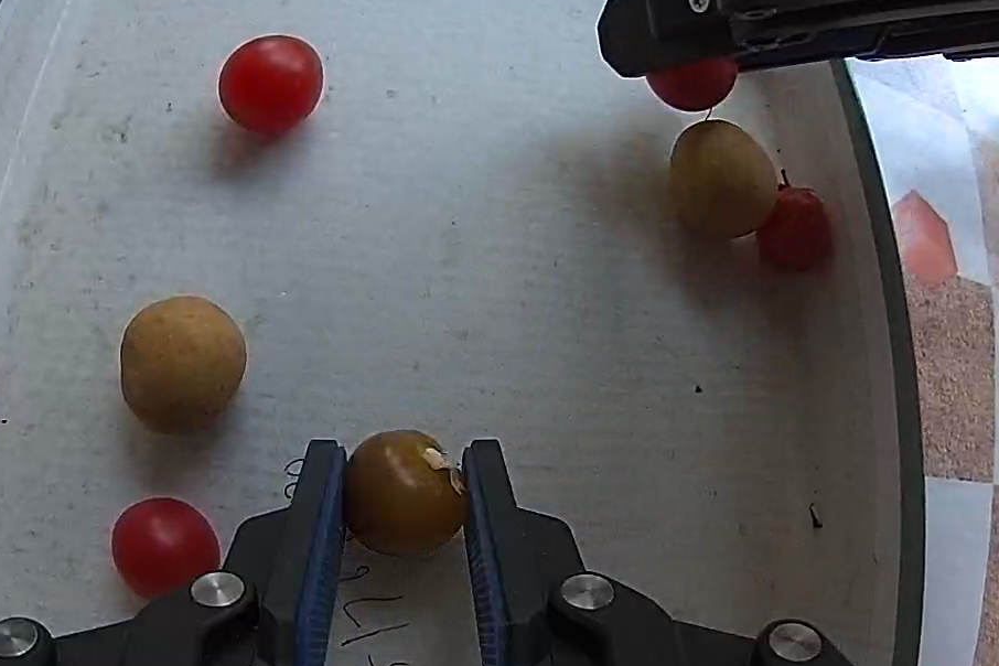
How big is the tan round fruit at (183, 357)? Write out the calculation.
Physical span ~ 2.5 cm
Opposite edges: (183, 296), (183, 431)
Apparent span = 431 - 296 = 135 px
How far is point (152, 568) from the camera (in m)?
0.108
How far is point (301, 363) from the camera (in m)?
0.137
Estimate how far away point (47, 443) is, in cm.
12.8
